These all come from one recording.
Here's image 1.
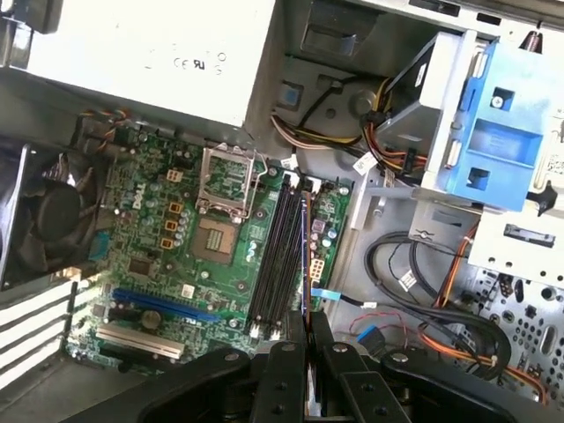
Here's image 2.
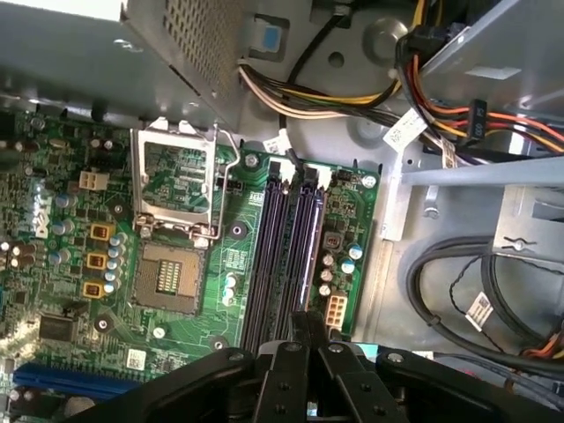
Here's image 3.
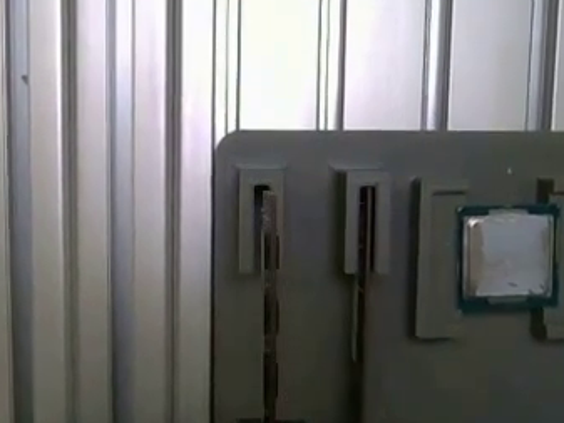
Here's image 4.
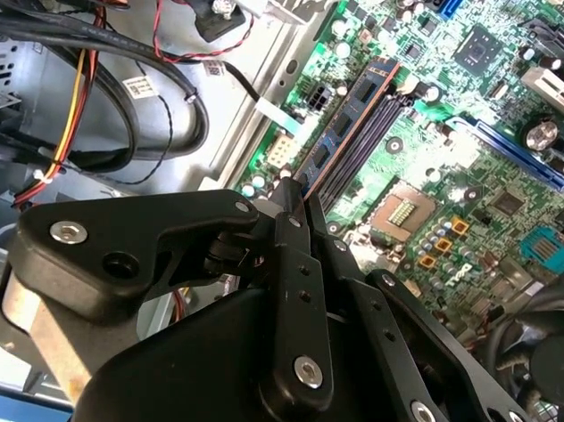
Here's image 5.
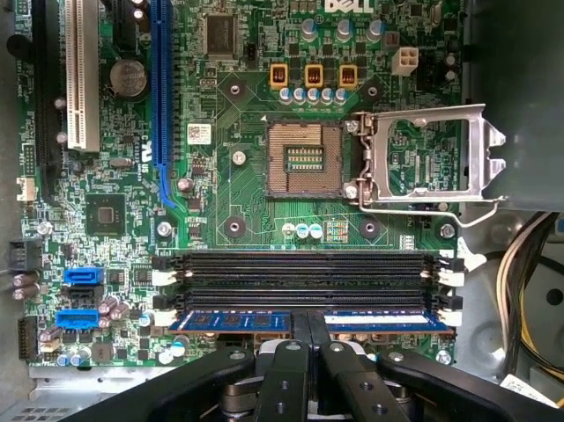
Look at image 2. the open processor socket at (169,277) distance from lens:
21.8 centimeters
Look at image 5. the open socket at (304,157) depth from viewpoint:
19.1 centimeters
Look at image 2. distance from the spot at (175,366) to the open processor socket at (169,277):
5.8 centimeters
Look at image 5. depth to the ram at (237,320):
17.6 centimeters
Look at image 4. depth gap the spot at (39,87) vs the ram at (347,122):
5.6 centimeters
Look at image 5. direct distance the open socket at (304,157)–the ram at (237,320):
9.3 centimeters
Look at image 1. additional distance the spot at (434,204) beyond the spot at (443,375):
20.0 centimeters
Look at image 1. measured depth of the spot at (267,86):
25.4 centimeters
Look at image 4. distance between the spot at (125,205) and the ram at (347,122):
11.6 centimeters
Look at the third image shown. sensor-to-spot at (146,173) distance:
24.4 centimeters
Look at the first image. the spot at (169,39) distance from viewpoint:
19.5 centimeters
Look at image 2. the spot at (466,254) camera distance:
21.5 centimeters
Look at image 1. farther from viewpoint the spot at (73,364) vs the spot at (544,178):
The spot at (73,364)
